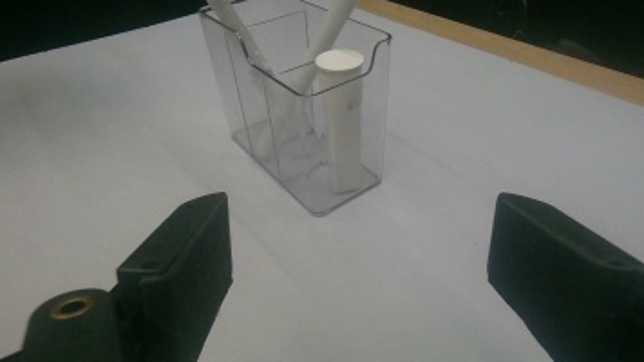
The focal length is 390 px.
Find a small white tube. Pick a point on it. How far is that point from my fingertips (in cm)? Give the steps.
Where the fingertips would meet: pixel (349, 216), depth ~ 11.2 cm
Small white tube: pixel (339, 62), depth ~ 22.4 cm
Forward = object depth - fingertip depth = 22.4 - 11.2 = 11.2 cm
Right of the fingertips ~ 0.3 cm
Down from the fingertips ~ -8.1 cm
Straight-line distance = sqrt(forward**2 + right**2 + down**2) = sqrt(11.2**2 + 0.3**2 + (-8.1)**2) = 13.8 cm
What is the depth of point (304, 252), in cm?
23.4
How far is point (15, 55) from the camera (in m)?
0.50
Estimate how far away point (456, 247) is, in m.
0.23
